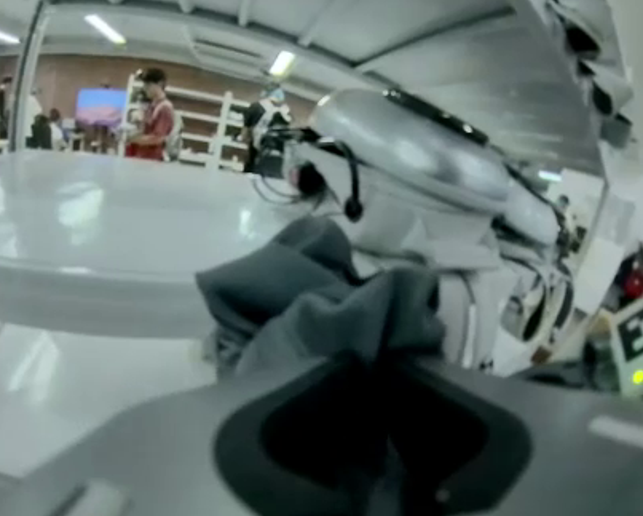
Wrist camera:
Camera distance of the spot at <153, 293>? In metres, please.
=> About 0.153 m.
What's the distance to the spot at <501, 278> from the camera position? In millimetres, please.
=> I'd say 348 mm.
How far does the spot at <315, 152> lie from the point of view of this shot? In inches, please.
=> That's 12.6 in.
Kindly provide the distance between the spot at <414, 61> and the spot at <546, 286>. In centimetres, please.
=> Around 64.0 cm.
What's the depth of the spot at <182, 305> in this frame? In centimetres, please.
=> It's roughly 16.3 cm from the lens.
